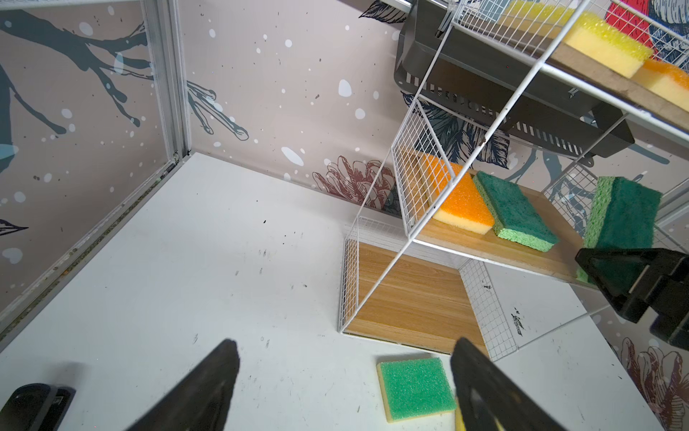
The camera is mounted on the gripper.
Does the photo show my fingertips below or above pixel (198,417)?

Above

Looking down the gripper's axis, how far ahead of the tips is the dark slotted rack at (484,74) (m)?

About 0.319 m

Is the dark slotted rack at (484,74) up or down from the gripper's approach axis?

Up

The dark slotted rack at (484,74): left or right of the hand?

Right

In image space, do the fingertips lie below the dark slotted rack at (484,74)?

Yes

